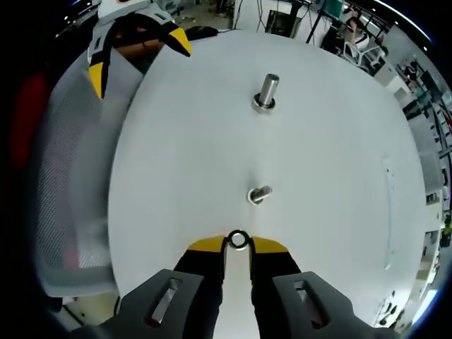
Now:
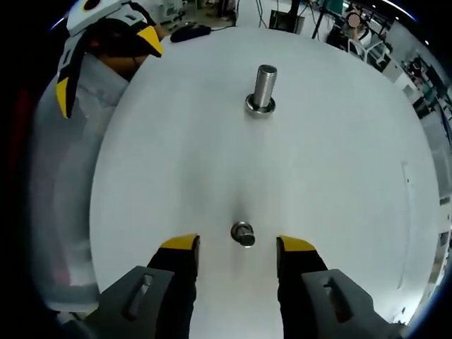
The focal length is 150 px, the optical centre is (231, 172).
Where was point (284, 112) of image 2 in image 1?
[283, 111]
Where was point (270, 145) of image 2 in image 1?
[270, 133]
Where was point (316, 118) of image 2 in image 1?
[307, 115]
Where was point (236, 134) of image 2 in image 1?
[245, 124]
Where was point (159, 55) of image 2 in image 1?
[189, 55]
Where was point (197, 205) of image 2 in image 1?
[215, 175]
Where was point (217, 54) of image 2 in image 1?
[226, 55]
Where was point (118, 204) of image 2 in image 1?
[141, 178]
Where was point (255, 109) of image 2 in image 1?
[260, 105]
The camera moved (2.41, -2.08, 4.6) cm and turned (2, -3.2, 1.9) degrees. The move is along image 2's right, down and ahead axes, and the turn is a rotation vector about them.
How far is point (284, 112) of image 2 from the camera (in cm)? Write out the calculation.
Match in image 1: (283, 111)
Lens distortion: too large to triangulate
Depth by eye ≈ 17.7 cm
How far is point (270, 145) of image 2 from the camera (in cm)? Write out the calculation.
Match in image 1: (270, 133)
Lens distortion: small
Without the rotation = (270, 133) rotated by (-2, 3.2, -1.9) degrees = (277, 137)
Disparity in y = 137 - 145 = -8 px, too small to triangulate
Depth by eye ≈ 16.2 cm
